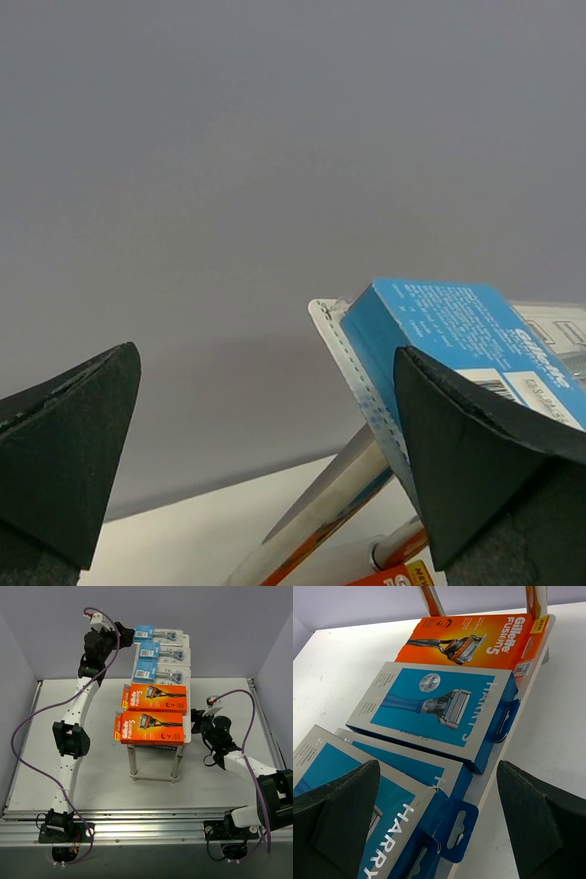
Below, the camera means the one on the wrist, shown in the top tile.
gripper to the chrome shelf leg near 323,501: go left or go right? Right
